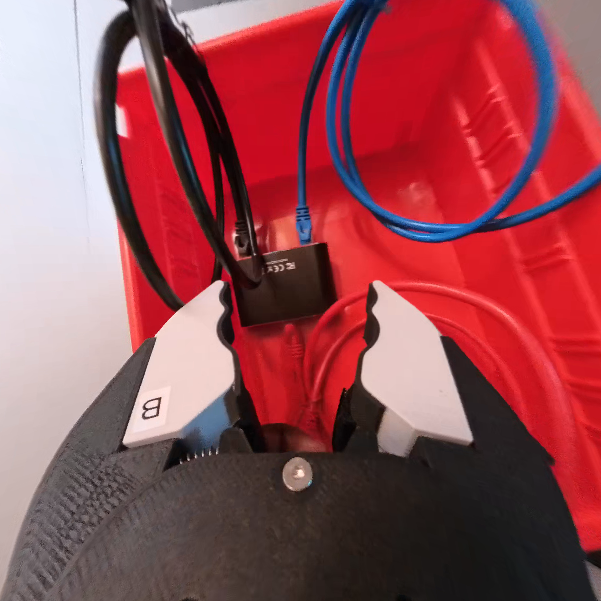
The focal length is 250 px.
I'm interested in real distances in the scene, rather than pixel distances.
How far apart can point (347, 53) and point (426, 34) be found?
5.0cm

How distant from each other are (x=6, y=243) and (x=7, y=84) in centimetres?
18.3

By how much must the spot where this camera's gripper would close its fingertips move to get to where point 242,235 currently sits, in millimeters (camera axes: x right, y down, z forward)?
(-43, -39, 47)

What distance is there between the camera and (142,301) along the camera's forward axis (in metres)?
0.117

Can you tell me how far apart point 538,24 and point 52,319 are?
0.363 m

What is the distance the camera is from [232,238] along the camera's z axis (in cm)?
22.0

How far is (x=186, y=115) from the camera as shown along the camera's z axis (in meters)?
0.161

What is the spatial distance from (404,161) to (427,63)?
68 millimetres

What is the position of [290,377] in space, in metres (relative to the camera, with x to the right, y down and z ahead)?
(-0.008, 0.062, 0.201)

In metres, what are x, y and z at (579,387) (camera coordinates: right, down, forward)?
(0.146, 0.046, 0.132)

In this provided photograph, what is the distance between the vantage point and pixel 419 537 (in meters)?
0.042

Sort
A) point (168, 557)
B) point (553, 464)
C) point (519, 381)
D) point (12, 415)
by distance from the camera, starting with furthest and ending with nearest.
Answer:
point (12, 415) > point (519, 381) > point (553, 464) > point (168, 557)

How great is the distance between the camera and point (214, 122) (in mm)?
131

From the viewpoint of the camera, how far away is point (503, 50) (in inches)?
5.16

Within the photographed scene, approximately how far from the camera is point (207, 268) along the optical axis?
18.2 cm

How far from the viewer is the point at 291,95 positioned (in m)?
0.157

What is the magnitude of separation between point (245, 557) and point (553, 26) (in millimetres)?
413

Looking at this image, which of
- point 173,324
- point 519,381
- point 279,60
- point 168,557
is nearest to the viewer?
point 168,557

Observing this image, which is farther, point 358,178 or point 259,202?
point 259,202

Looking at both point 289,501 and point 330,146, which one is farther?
point 330,146

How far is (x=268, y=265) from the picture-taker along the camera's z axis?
7.28 inches

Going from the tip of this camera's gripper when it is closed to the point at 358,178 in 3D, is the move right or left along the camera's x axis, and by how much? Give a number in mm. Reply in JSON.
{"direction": "right", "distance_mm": 39}

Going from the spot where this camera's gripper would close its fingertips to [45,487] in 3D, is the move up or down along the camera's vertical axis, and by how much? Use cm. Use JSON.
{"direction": "down", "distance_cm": 4.8}

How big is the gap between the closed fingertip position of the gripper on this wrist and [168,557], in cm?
11.7

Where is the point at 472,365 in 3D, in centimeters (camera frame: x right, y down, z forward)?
(5.3, 2.0, 7.7)

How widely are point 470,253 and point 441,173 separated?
6.6cm

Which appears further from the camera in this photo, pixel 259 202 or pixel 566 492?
pixel 259 202
